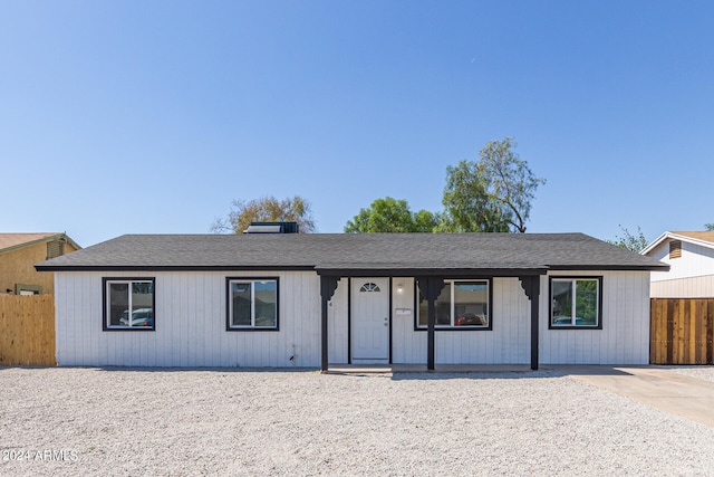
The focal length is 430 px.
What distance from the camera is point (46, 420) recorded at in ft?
19.8

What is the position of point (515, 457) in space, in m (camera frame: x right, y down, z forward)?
(1.70, 2.34, 4.62)

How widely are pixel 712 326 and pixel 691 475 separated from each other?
8034 millimetres

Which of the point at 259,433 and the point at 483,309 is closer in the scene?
the point at 259,433

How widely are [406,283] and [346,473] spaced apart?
21.3 ft

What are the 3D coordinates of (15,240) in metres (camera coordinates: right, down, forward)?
(-13.15, 0.09, 16.64)

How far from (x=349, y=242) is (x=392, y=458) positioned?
8.49m

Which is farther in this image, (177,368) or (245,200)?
(245,200)

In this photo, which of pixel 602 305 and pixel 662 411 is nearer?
pixel 662 411

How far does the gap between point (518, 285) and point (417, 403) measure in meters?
4.74

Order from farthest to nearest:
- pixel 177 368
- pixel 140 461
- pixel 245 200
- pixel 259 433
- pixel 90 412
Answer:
1. pixel 245 200
2. pixel 177 368
3. pixel 90 412
4. pixel 259 433
5. pixel 140 461

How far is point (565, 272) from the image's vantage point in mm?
10258

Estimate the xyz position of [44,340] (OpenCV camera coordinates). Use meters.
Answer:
(-7.48, 2.43, 10.34)

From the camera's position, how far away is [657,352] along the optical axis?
33.8ft

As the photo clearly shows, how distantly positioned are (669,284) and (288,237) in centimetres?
1627

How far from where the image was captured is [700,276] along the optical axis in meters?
16.4

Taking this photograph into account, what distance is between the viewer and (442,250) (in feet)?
37.8

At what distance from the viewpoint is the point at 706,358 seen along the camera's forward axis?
1028cm

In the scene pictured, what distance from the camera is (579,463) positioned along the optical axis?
4480 millimetres

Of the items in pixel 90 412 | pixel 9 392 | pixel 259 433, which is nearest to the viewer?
pixel 259 433

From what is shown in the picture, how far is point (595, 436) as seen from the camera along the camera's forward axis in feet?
17.4

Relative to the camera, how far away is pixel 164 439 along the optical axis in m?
5.20

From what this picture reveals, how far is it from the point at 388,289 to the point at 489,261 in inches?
95.7
